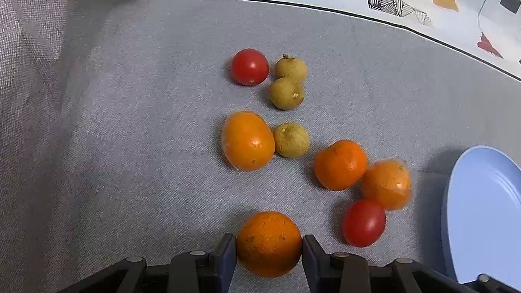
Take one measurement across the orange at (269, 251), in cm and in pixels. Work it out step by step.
Physical size ~ 3.4 cm
Opposite edges: (269, 211), (269, 277)
Size in pixels = 277 - 211 = 66 px
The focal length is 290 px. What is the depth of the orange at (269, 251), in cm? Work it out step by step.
Distance from the camera = focal length * physical size / size in pixels = 290 * 3.4 / 66 = 14.9 cm
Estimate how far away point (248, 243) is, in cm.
14.1
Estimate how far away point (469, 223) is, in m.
0.225
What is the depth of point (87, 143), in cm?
17.6
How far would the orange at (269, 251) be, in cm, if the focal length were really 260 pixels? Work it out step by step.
Distance from the camera = focal length * physical size / size in pixels = 260 * 3.4 / 66 = 13.4 cm
